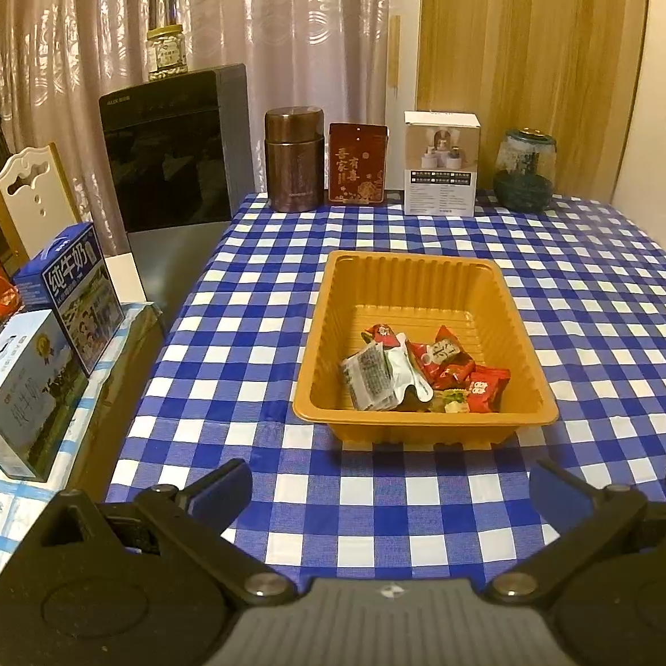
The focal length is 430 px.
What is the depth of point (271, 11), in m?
1.140
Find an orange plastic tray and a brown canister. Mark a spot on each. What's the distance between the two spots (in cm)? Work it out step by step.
Orange plastic tray: at (413, 293), depth ≈ 53.7 cm
Brown canister: at (293, 132), depth ≈ 66.8 cm
Difference in the image plane ≈ 38.1 cm
Depth difference = 66.8 - 53.7 = 13.1 cm
Total distance = sqrt(difference in the image plane^2 + depth difference^2) = sqrt(38.1^2 + 13.1^2) = 40.3 cm
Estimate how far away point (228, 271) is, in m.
0.588
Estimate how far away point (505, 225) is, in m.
0.748
